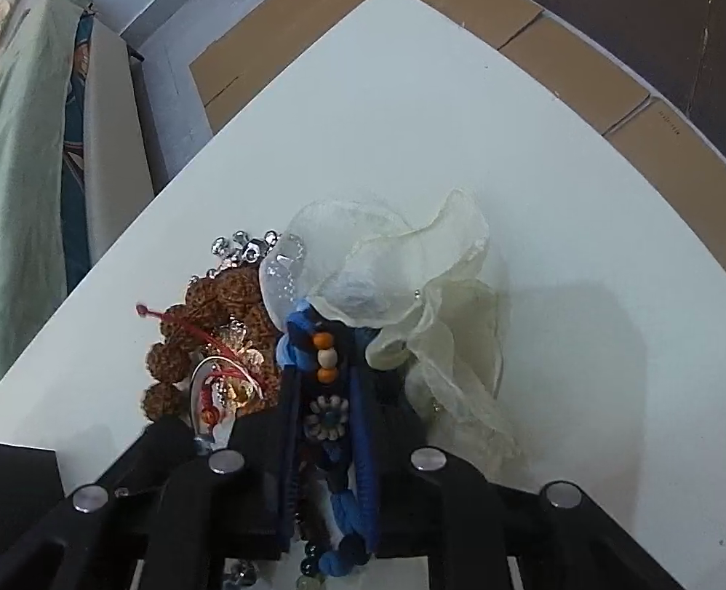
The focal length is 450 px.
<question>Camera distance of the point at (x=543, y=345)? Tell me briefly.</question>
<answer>Maybe 12.2cm.</answer>
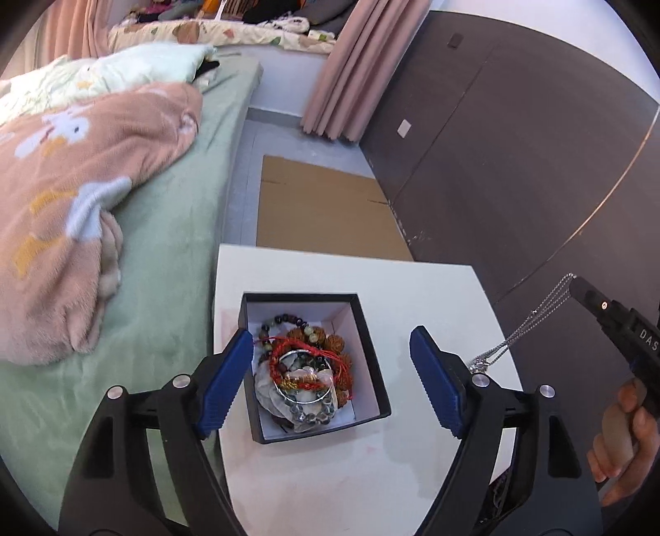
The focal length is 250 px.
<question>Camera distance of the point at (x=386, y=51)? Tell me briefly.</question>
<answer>Maybe 109.6cm.</answer>
